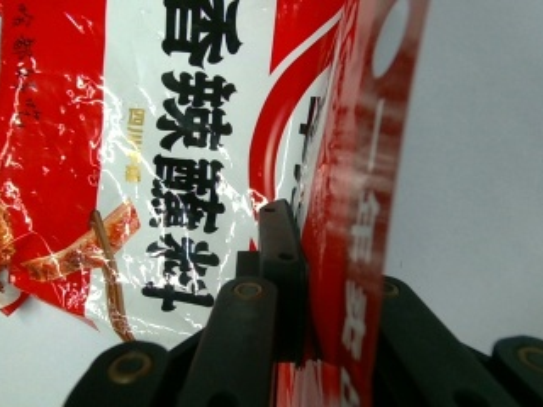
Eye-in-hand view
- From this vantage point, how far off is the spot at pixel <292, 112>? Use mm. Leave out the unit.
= 124
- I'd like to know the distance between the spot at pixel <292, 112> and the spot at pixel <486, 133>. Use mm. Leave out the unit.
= 60
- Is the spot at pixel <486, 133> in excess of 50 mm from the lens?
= Yes
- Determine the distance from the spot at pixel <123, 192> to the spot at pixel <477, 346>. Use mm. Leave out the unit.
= 129
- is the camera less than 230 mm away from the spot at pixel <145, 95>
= Yes
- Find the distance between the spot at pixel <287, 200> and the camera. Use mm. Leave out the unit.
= 124
